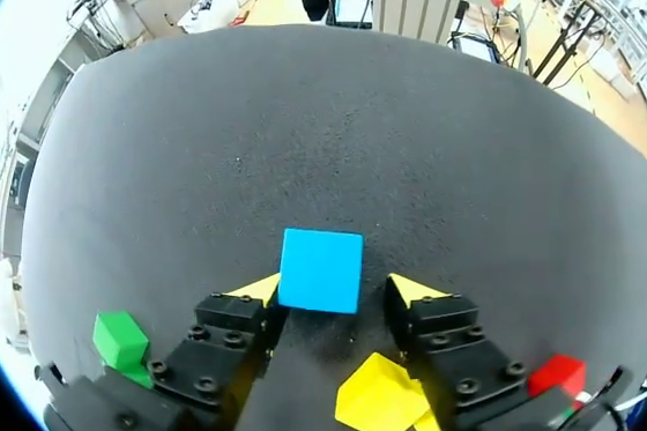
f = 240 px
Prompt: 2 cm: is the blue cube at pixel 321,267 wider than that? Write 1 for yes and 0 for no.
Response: 1

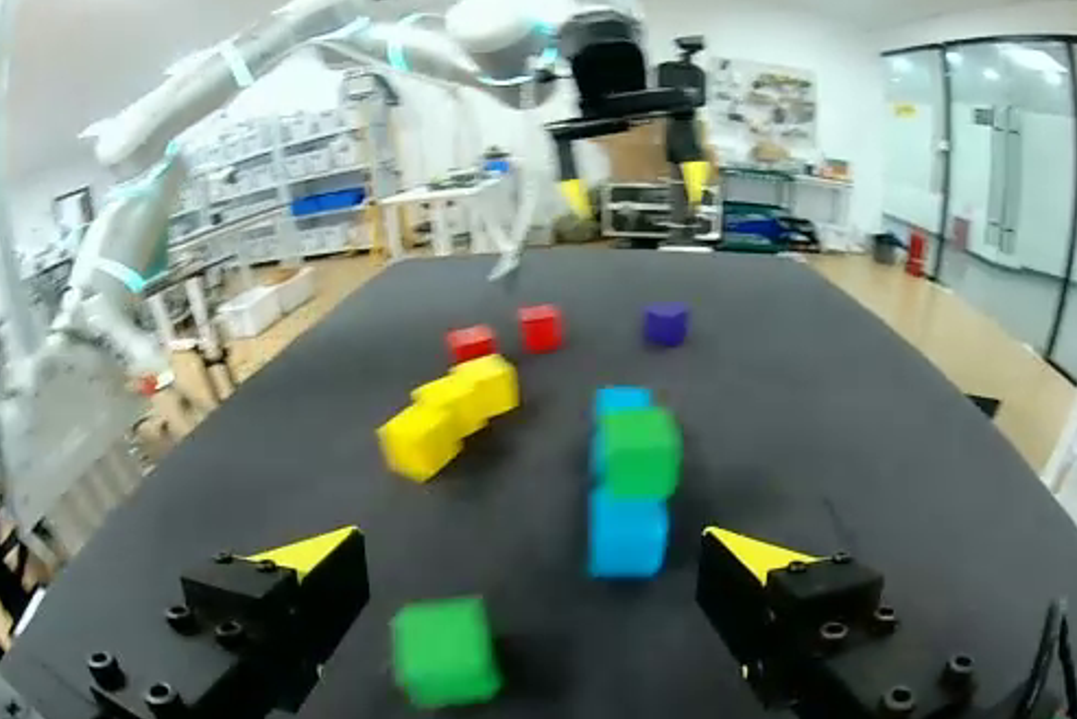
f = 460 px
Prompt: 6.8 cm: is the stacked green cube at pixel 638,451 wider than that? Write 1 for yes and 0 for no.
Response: 0

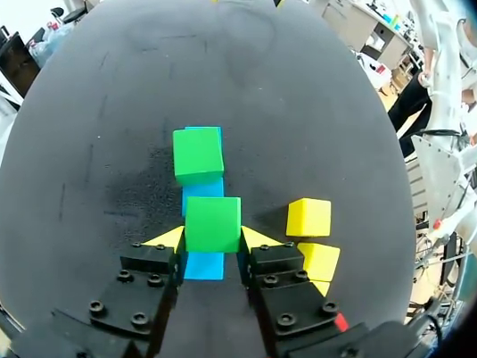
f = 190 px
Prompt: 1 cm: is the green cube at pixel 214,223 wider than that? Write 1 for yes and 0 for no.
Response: 1

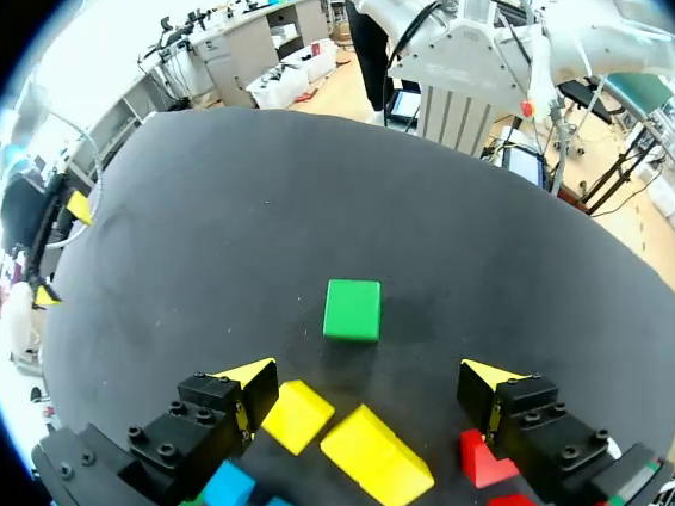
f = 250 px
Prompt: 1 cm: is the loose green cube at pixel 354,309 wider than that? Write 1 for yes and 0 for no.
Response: 1

